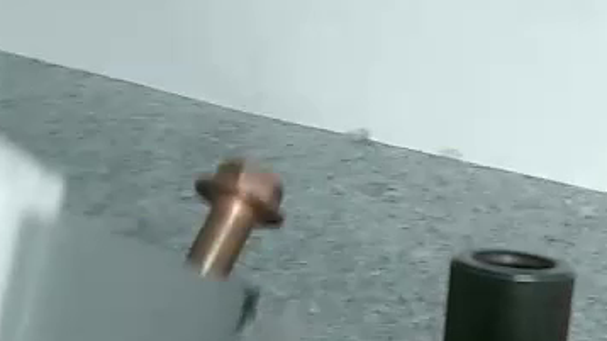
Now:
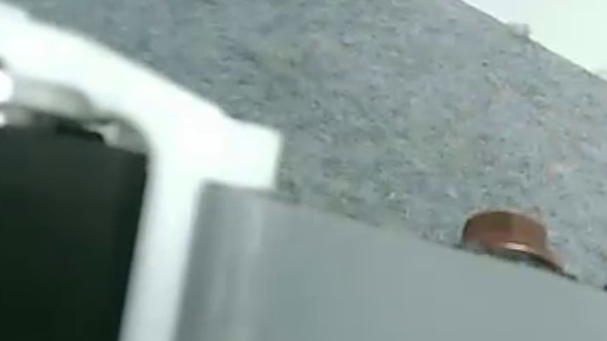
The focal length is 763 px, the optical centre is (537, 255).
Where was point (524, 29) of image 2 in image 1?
[363, 133]
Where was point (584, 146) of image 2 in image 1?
[441, 226]
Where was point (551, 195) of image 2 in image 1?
[414, 282]
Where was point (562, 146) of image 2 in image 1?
[419, 232]
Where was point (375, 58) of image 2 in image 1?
hidden
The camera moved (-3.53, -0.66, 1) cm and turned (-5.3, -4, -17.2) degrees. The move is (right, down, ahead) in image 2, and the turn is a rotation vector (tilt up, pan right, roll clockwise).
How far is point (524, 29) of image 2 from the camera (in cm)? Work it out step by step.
Same point in image 1: (363, 133)
Lens distortion: small
Without the rotation = (363, 133) rotated by (5.3, 4, 17.2) degrees = (469, 23)
Parallax in x = 469 - 524 = -55 px
Pixels from centre = 469 - 537 = -68 px
Depth = (focal length * move right - pixels from centre * move ahead) / parallax = (763 * (-3.53) - (-68) * 1) / (-55) = (-2693.39 - (-68)) / (-55) = -2625.39 / (-55) = 47.7 cm
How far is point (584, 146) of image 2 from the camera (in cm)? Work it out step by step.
Same point in image 1: (441, 226)
Lens distortion: small
Without the rotation = (441, 226) rotated by (5.3, 4, 17.2) degrees = (517, 137)
Parallax in x = 517 - 584 = -67 px
Pixels from centre = 517 - 537 = -20 px
Depth = (focal length * move right - pixels from centre * move ahead) / parallax = (763 * (-3.53) - (-20) * 1) / (-67) = (-2693.39 - (-20)) / (-67) = -2673.39 / (-67) = 39.9 cm
